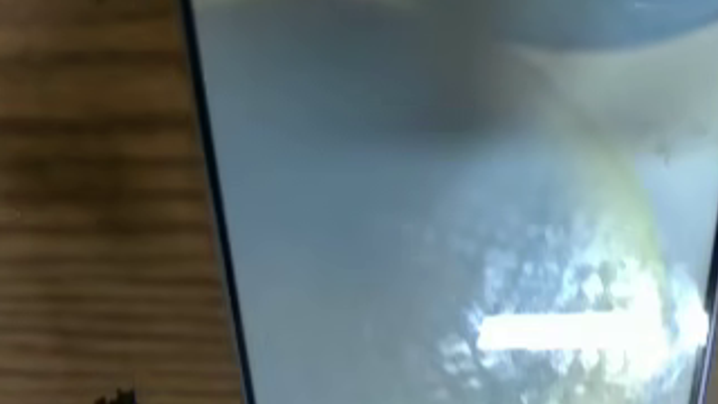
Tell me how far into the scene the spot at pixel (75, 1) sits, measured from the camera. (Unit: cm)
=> 10.9 centimeters
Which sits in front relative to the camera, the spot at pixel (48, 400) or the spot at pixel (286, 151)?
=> the spot at pixel (286, 151)
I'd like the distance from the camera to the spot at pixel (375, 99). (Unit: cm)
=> 10.0 centimeters
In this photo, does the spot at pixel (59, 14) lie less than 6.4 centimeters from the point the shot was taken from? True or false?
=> false
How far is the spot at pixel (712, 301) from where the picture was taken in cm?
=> 10.4 centimeters
